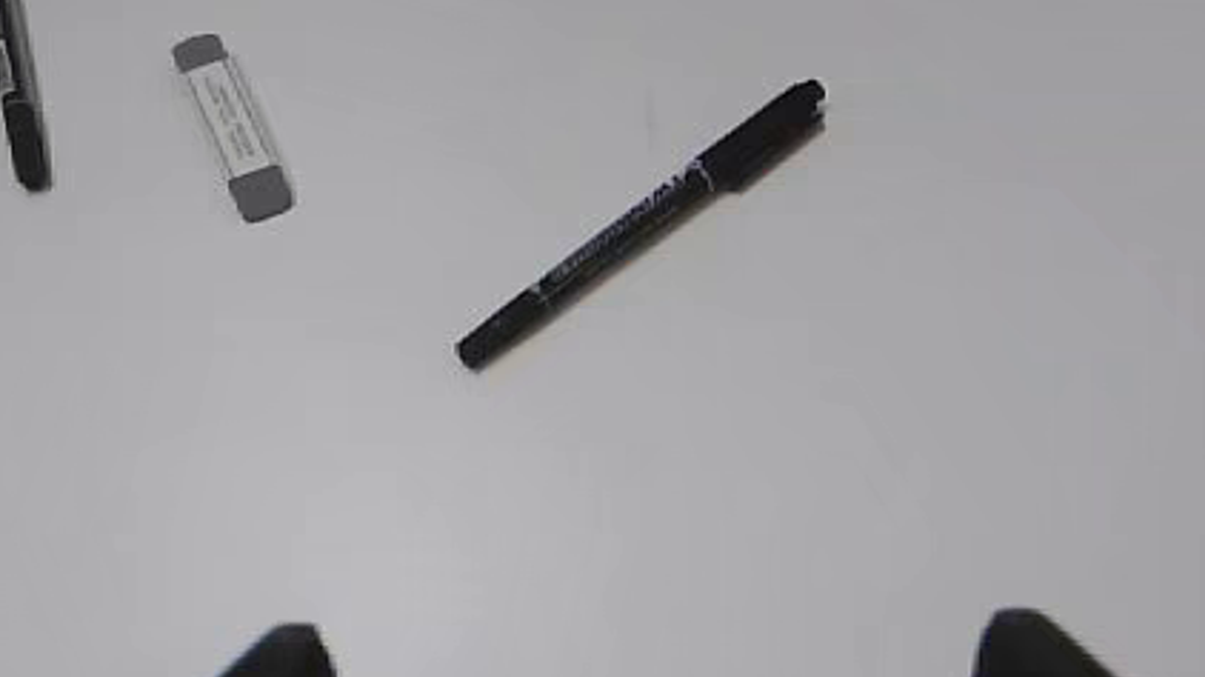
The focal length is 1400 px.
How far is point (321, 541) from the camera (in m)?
0.358
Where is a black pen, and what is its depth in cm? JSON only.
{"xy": [749, 147], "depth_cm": 40.7}
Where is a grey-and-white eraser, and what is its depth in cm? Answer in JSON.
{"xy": [229, 115], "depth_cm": 41.0}
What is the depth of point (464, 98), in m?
0.427
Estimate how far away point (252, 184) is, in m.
0.401
